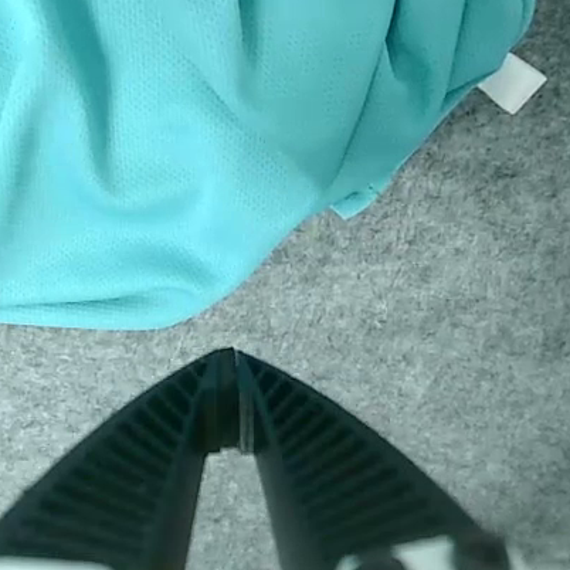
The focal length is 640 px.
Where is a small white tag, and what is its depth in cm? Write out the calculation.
Position in the image: (518, 80)
Edges: (494, 102), (529, 64)
Apparent size = sqrt((529 - 494)^2 + (102 - 64)^2) = 52 px
Real size: about 1.3 cm
Distance from the camera = focal length * real size / apparent size = 640 * 1.3 / 52 = 16.0 cm
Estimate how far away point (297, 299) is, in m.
0.206
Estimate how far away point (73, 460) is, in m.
0.098
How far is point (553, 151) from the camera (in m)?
0.189
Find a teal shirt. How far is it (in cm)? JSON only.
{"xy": [85, 115], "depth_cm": 15.5}
